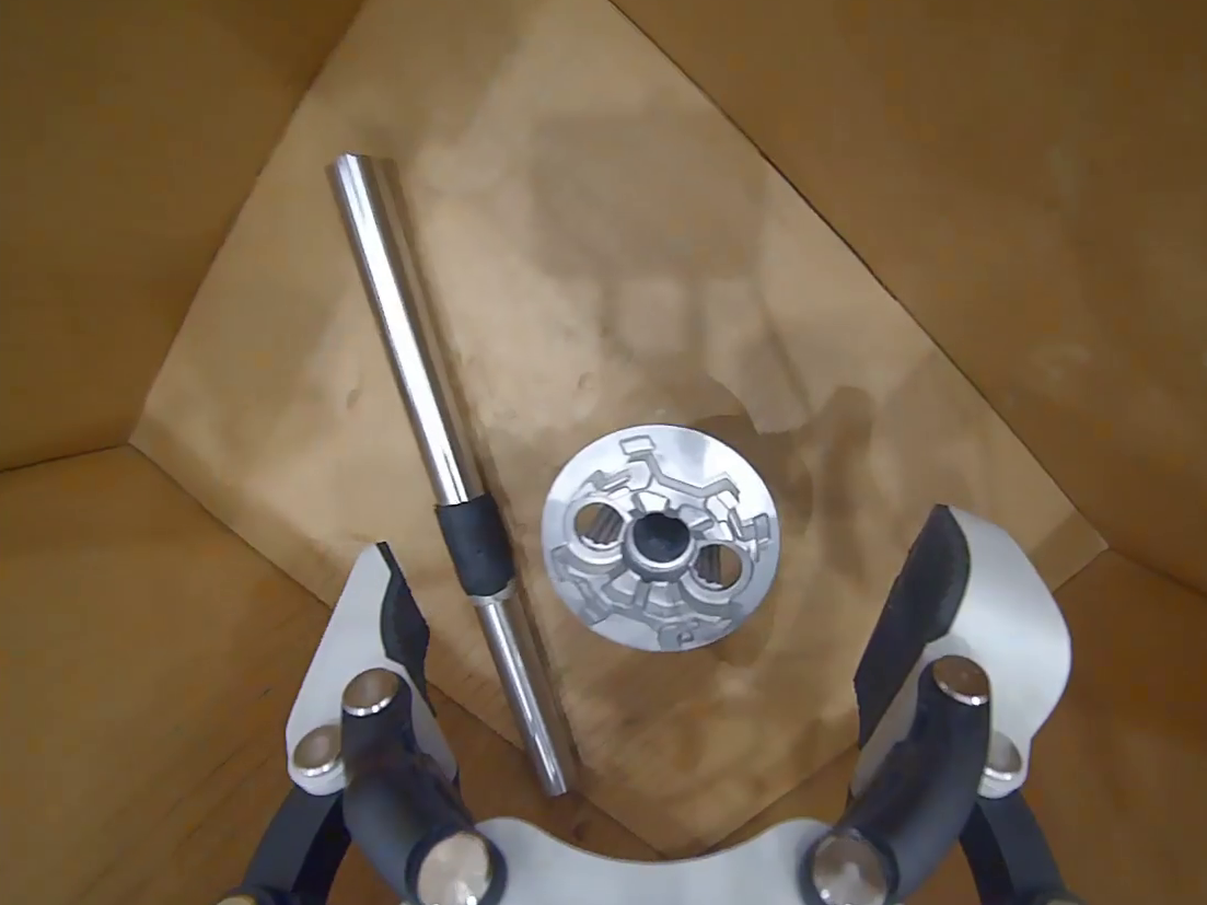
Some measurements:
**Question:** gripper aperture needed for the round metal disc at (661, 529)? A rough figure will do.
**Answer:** 6 centimeters

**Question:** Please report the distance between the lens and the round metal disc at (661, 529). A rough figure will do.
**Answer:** 13 centimeters

